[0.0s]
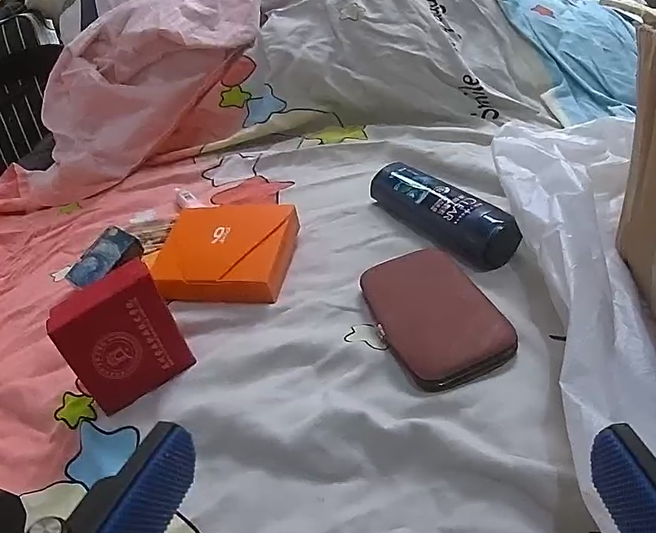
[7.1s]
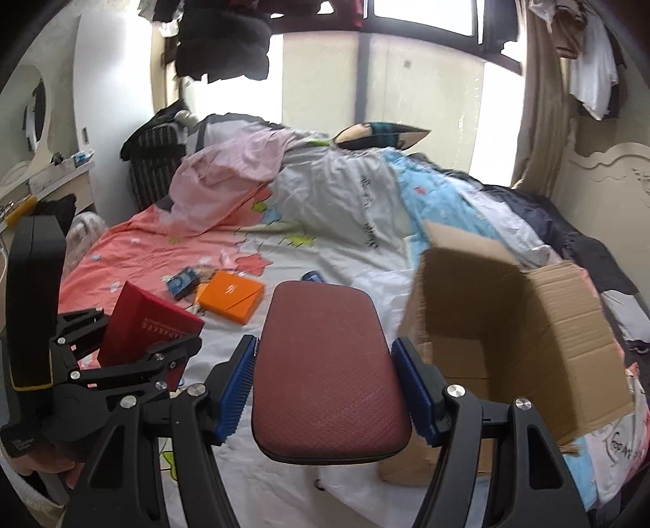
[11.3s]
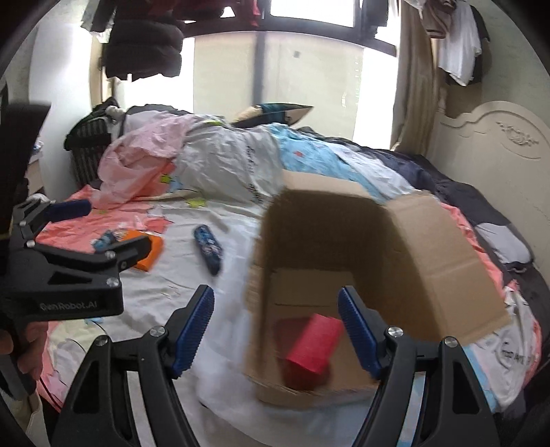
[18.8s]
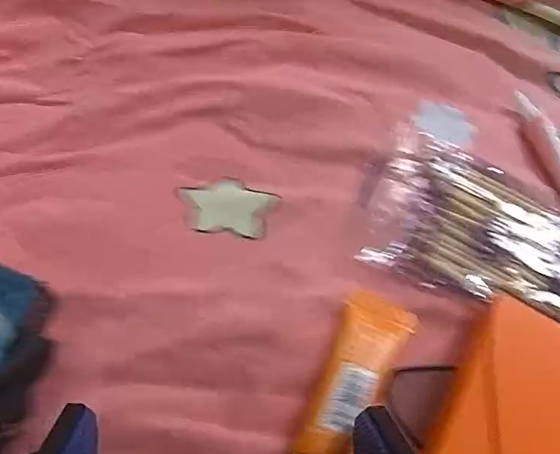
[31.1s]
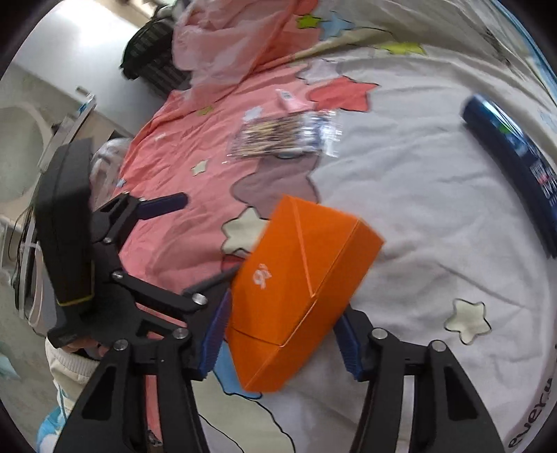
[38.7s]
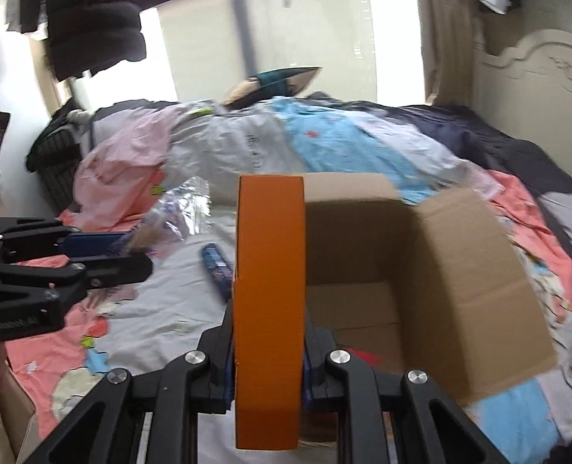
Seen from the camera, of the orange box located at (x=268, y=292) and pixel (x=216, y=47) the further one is pixel (x=216, y=47).
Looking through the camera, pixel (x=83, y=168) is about 56.6 cm away.
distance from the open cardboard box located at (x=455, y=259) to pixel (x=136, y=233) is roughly 26.4 cm
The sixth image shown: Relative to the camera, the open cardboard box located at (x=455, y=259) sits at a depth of 21.2 cm.
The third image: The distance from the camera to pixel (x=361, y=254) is 35.5 cm.
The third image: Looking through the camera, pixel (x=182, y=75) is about 102.5 cm away.
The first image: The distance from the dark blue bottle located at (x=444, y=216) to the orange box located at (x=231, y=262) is 14.8 cm.
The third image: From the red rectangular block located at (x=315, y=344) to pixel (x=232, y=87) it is 146.2 cm.
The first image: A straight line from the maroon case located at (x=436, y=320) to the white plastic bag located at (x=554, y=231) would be 8.1 cm long.
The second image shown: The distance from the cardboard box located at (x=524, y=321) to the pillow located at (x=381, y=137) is 82.6 cm.
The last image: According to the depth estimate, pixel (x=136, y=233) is 12.9 cm from the camera.
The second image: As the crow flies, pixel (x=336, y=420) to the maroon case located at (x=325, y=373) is 2.2 cm.
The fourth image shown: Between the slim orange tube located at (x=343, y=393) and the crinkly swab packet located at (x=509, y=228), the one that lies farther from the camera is the crinkly swab packet.
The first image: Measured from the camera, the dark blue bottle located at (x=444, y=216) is 31.3 cm away.
